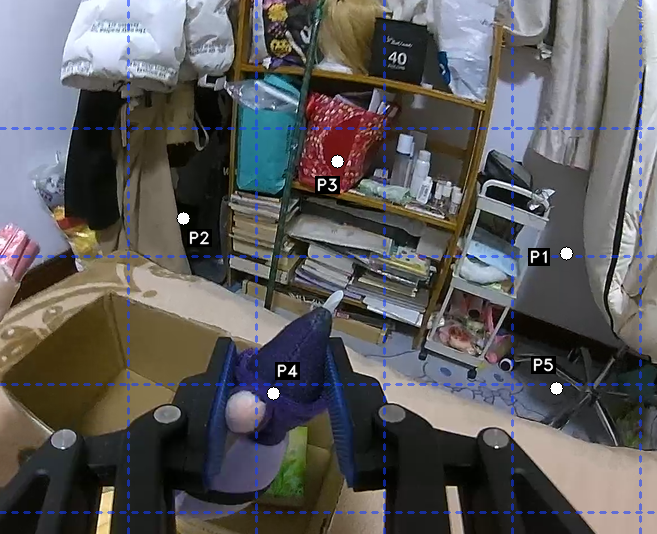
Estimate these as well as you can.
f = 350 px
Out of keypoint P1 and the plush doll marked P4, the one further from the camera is keypoint P1.
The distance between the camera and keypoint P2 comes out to 1.133 meters.
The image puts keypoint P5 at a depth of 0.989 meters.
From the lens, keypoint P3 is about 0.909 meters away.
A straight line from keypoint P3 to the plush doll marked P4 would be 0.877 meters long.
